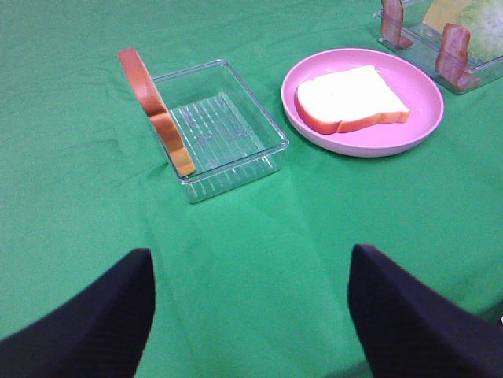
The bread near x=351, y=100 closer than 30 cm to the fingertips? no
